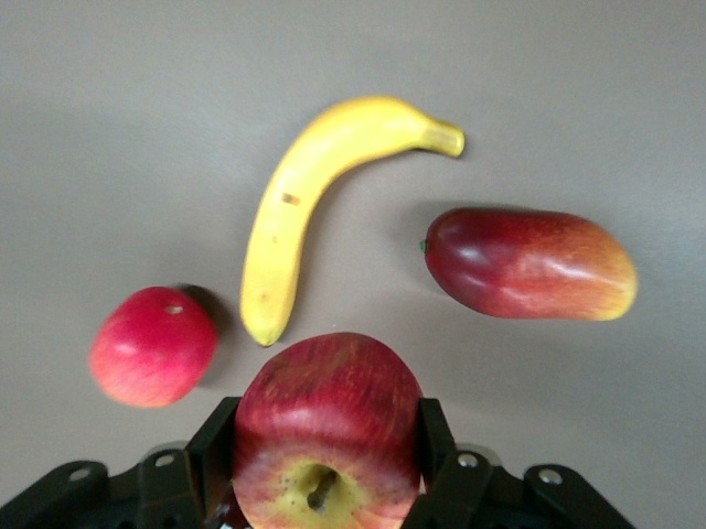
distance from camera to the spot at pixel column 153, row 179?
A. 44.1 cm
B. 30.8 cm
B
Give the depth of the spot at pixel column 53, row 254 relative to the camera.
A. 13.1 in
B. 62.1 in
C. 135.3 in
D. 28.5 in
A
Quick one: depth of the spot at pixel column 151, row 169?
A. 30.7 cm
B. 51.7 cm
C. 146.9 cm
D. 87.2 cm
A
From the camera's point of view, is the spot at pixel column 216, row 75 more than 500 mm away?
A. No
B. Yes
A
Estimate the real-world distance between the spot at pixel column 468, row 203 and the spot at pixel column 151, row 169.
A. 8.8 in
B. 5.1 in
A
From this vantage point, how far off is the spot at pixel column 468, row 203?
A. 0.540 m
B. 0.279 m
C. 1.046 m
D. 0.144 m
B
